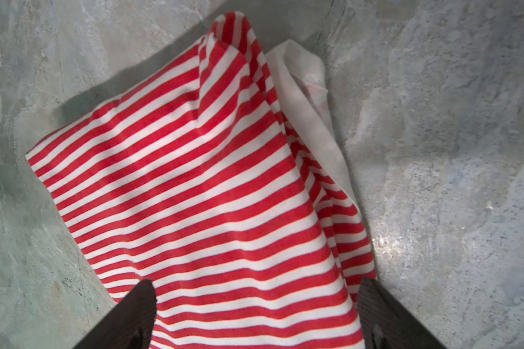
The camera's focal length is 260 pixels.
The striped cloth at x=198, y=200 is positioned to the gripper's left.
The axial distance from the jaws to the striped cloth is 5.2 cm.
